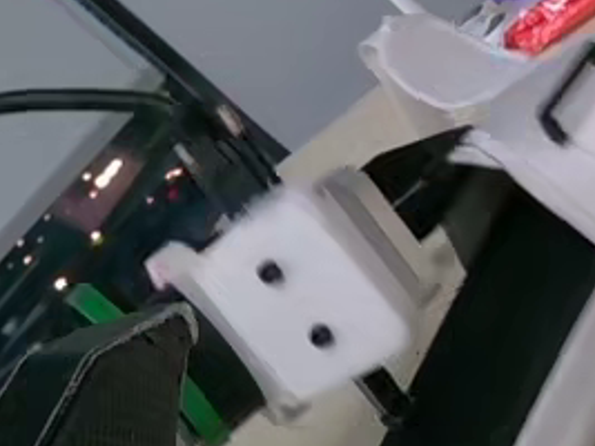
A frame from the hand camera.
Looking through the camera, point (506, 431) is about 23.5 centimetres away.
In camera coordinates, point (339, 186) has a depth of 21.4 centimetres.
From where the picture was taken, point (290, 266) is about 20.8 centimetres away.
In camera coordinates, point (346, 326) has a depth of 20.6 centimetres.
